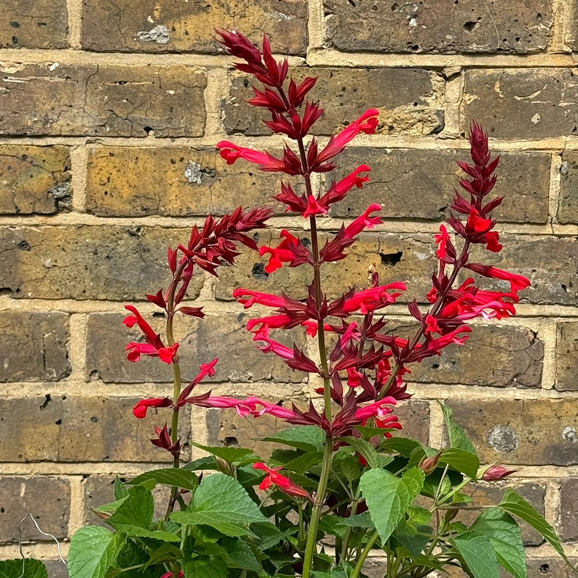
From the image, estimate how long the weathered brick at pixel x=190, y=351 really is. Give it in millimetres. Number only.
237
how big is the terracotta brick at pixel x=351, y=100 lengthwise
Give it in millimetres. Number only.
242
